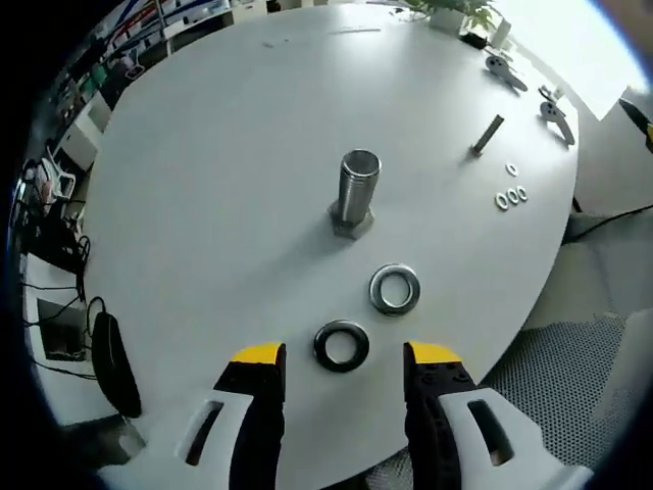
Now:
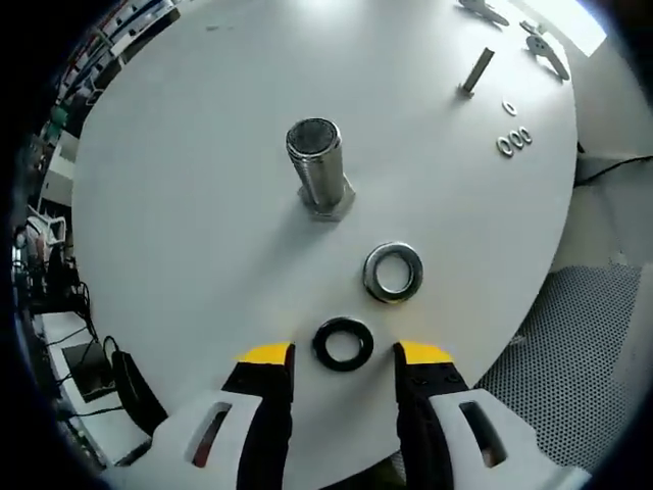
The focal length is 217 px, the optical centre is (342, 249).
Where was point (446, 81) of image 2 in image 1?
[461, 138]
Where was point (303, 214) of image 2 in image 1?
[327, 228]
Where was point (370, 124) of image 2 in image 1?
[394, 166]
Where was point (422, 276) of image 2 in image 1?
[419, 296]
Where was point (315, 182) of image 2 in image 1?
[352, 199]
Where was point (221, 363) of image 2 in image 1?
[216, 348]
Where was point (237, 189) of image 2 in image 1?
[272, 194]
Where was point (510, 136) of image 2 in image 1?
[508, 193]
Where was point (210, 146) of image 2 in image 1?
[253, 151]
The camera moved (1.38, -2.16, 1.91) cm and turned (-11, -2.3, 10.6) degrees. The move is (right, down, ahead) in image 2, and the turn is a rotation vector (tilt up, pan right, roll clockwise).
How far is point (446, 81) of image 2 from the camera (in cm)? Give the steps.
Same point in image 1: (461, 138)
Lens distortion: too large to triangulate
Depth by eye ~ 14.1 cm
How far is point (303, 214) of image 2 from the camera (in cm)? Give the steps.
Same point in image 1: (327, 228)
Lens distortion: small
With the camera's turn undone = (327, 228) rotated by (11, 2.3, -10.6) degrees = (328, 187)
Parallax in y = 187 - 214 = -27 px
Pixels from centre = 187 - 249 = -62 px
Depth = (focal length * move down - pixels from centre * move ahead) / parallax = (217 * (-2.16) - (-62) * 1.91) / (-27) = (-468.72 - (-118.42)) / (-27) = -350.3 / (-27) = 13.0 cm
